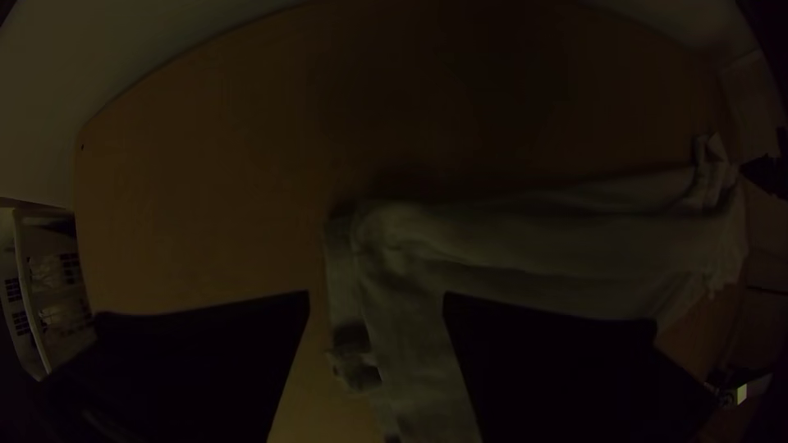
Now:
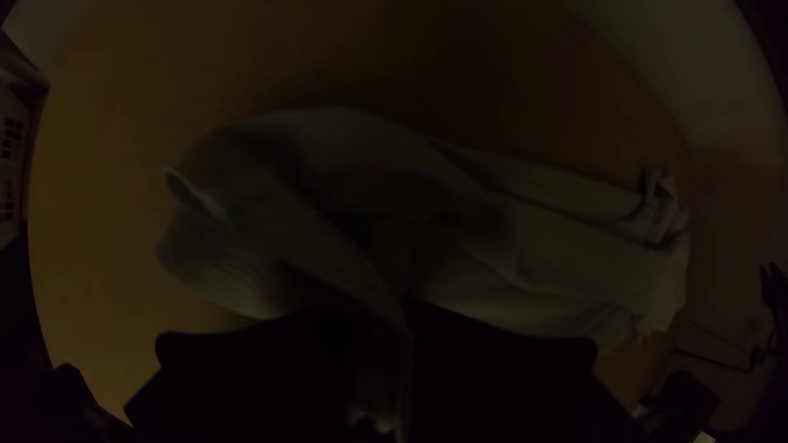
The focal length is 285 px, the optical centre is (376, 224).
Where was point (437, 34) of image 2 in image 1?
[283, 164]
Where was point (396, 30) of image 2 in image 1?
[249, 182]
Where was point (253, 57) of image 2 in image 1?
[176, 247]
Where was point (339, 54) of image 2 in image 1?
[218, 227]
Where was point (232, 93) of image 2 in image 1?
[177, 276]
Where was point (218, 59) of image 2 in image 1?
[161, 252]
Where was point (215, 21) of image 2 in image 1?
[149, 222]
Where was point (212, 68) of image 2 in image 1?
[161, 260]
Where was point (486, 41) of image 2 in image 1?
[336, 135]
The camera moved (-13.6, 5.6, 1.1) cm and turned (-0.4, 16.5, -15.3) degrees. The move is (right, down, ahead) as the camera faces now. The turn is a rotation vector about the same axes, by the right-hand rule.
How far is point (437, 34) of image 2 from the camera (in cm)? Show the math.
Same point in image 1: (283, 164)
Lens distortion: too large to triangulate
Depth ≈ 14.6 cm
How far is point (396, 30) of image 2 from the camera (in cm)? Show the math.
Same point in image 1: (249, 182)
Lens distortion: too large to triangulate
Depth ≈ 13.9 cm
